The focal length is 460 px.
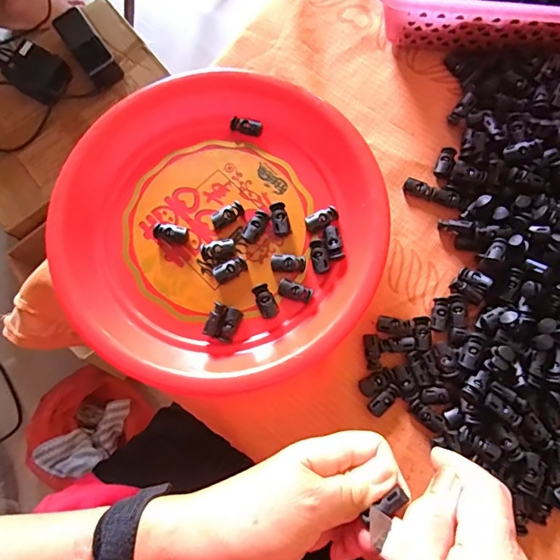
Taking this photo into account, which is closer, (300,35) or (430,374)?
(430,374)

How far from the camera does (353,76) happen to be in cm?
42.7

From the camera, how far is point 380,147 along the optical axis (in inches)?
15.98

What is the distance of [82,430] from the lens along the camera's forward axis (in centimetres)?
81.1

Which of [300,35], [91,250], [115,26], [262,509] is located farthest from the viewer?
[115,26]

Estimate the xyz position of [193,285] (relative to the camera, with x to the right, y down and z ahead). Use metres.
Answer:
(-0.069, 0.005, 0.365)

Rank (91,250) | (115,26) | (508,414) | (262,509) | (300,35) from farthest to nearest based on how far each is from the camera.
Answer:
(115,26), (300,35), (91,250), (508,414), (262,509)

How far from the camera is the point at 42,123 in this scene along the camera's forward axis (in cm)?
79.6

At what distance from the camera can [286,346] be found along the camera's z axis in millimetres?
342

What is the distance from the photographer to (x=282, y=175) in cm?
38.4

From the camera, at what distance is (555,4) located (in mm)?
359

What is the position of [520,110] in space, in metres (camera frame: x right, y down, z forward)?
(0.199, -0.140, 0.378)

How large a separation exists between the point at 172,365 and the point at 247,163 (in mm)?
177

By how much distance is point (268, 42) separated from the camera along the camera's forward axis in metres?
0.43

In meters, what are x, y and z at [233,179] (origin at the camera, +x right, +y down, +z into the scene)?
(-0.039, -0.084, 0.385)

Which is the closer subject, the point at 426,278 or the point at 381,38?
the point at 426,278

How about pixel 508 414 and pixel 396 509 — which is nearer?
pixel 396 509

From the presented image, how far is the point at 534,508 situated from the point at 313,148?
1.041 ft

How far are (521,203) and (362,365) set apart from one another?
0.18 m

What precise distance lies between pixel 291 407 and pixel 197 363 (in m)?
0.08

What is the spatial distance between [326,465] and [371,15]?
1.345 ft

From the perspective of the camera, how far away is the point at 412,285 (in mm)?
377

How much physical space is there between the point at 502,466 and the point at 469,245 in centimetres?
16.8
